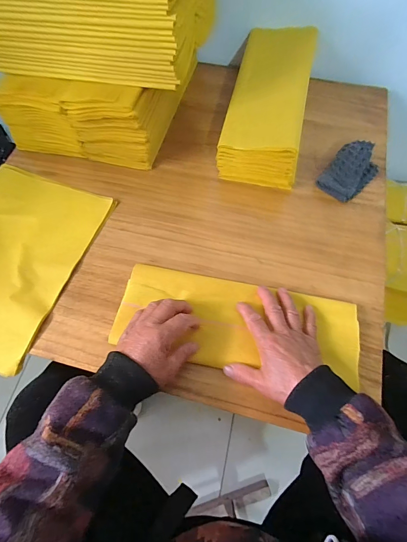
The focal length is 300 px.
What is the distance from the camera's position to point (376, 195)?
1.627ft

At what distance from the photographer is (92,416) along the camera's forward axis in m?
0.29

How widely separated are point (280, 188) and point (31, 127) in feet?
1.43

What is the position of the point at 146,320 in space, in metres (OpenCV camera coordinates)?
(-0.069, 0.061, 0.369)

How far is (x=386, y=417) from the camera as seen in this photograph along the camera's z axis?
0.29 meters

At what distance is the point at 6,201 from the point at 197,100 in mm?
399

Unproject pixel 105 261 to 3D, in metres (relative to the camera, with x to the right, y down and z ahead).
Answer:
(-0.150, -0.015, 0.464)

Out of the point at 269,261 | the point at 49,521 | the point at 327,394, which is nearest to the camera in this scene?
the point at 49,521

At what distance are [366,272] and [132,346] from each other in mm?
346

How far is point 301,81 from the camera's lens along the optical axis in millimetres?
522

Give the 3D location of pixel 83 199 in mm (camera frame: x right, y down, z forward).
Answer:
(-201, -119, 505)

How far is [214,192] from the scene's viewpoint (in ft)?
1.71

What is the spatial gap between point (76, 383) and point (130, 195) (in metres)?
0.32

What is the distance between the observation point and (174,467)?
0.75 meters

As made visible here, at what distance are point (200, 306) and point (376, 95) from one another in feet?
1.82

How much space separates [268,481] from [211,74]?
93.7cm

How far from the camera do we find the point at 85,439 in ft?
0.94

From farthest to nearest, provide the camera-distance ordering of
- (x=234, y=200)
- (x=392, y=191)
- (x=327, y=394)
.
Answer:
(x=392, y=191), (x=234, y=200), (x=327, y=394)

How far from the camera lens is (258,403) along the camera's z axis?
1.230ft

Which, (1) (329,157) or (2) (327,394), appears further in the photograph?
(1) (329,157)

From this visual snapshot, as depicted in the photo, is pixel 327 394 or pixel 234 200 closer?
pixel 327 394

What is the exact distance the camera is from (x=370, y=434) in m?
0.27
